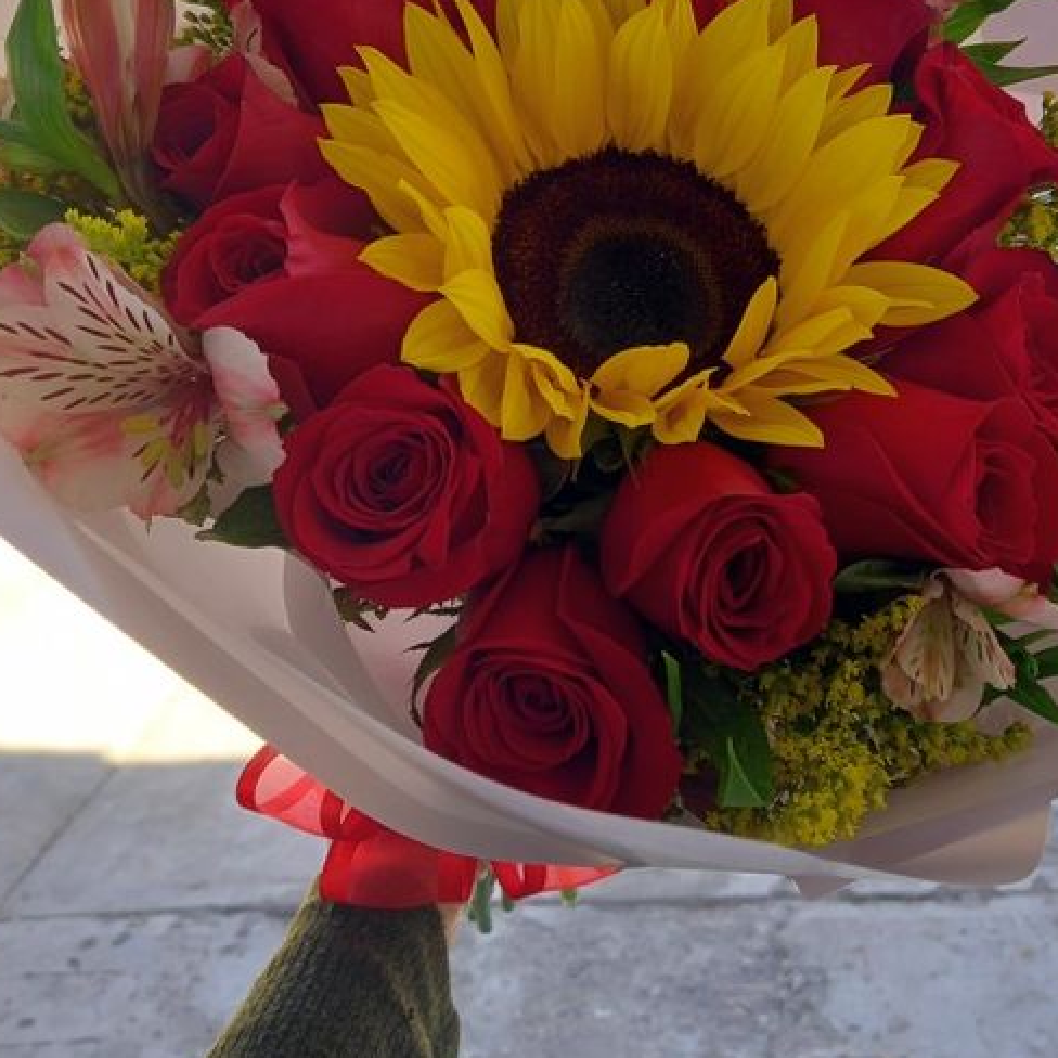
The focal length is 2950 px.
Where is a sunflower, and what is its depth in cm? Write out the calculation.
Pixel: (636, 204)
Edge pixels: (324, 113), (968, 302)
Span in the image = sqrt((968 - 324)^2 + (302 - 113)^2) = 671 px
Real span ≈ 19.0 cm
Depth = focal length * real span / span in the image = 2950 * 19.0 / 671 = 83.5 cm
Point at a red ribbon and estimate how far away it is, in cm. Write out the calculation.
Pixel: (384, 848)
Edge pixels: (237, 788), (601, 879)
Span in the image = sqrt((601 - 237)^2 + (879 - 788)^2) = 375 px
Real span ≈ 12.4 cm
Depth = focal length * real span / span in the image = 2950 * 12.4 / 375 = 97.5 cm
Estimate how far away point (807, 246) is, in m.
0.83
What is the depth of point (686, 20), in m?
0.84
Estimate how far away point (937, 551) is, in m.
0.81
